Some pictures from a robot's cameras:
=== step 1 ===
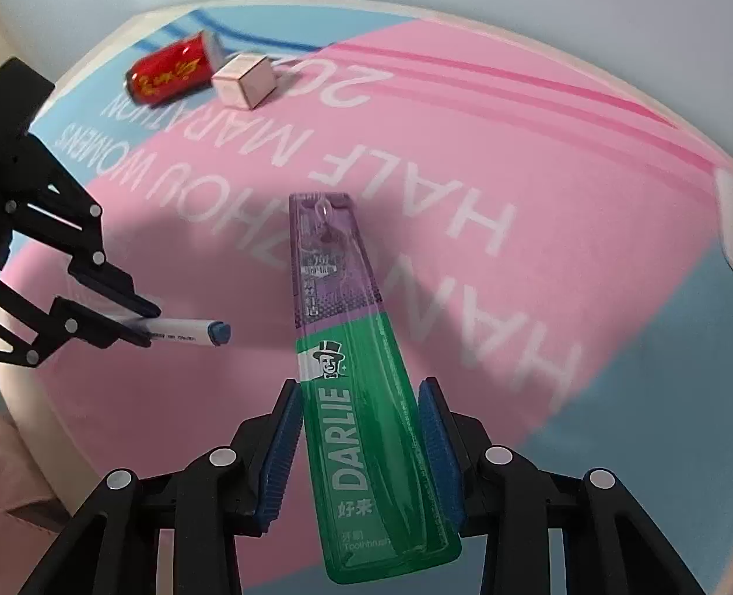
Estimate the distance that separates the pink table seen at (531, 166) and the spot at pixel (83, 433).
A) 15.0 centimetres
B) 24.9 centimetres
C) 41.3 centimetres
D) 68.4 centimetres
C)
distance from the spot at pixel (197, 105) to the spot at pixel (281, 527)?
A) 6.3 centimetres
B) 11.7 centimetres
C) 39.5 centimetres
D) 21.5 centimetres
C)
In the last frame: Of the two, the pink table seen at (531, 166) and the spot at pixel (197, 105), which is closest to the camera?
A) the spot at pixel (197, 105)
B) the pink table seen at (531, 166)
B)
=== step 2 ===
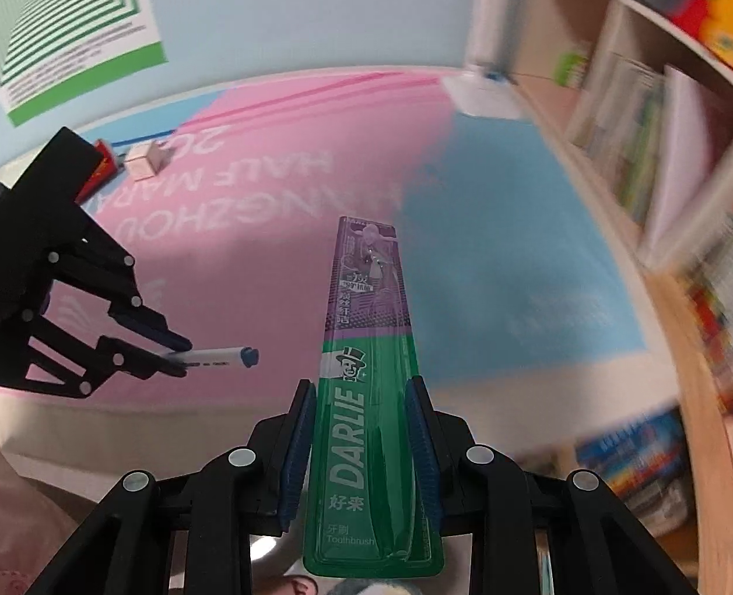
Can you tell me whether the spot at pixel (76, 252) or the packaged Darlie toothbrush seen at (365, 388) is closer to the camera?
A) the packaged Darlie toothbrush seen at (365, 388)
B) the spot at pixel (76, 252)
A)
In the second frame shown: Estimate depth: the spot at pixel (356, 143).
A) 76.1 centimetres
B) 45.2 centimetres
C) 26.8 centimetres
B)
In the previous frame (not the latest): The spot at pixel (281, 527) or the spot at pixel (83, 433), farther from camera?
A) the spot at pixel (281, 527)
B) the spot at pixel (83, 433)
B)
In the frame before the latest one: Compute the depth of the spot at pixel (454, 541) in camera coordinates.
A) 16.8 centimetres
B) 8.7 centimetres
B)
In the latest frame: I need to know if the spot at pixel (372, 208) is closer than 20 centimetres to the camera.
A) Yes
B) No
B)
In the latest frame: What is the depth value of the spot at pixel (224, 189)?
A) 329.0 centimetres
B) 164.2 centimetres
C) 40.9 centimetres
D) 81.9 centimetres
C)
